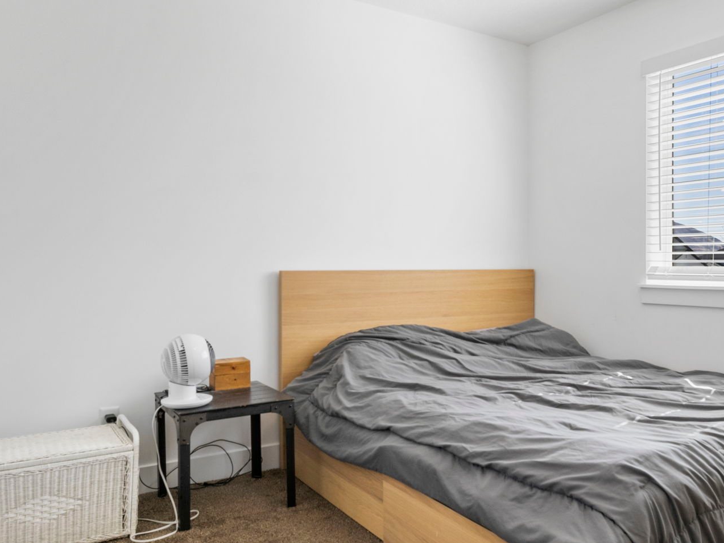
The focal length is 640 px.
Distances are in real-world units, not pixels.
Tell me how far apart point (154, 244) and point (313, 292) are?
79 cm

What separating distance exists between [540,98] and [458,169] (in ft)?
2.47

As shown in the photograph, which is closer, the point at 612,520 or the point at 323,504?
the point at 612,520

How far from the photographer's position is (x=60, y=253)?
2.87 m

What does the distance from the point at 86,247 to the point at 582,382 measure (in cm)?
222

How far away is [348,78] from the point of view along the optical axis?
3514 mm

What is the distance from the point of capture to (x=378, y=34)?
142 inches

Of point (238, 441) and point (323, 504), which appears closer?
point (323, 504)

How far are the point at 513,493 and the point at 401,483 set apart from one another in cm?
60

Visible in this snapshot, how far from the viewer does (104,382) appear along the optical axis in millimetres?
2951

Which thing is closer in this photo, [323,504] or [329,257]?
[323,504]

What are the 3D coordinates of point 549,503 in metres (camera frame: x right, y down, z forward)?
(0.47, 0.58, 1.57)

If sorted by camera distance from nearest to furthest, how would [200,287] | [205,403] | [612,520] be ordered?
[612,520] < [205,403] < [200,287]

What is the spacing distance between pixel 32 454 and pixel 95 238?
0.95 m

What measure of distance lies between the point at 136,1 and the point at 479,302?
7.74ft

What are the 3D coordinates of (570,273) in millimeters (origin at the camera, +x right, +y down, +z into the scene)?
(1266, 15, 3768)

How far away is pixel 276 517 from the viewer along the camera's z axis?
2.64 m

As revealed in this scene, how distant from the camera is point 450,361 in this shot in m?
3.04

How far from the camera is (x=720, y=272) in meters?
3.01

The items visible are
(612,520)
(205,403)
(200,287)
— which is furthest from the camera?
(200,287)

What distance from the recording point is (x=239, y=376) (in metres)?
2.99

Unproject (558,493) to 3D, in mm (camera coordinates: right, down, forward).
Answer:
(495, 560, 1567)

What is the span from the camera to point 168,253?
10.1ft
